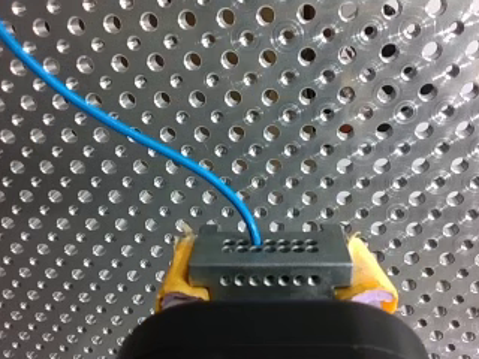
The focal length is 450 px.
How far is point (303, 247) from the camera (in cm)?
11.7
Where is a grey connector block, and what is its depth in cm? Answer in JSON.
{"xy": [294, 268], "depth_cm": 11.0}
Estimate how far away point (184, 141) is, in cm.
25.9
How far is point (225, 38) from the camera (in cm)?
23.1
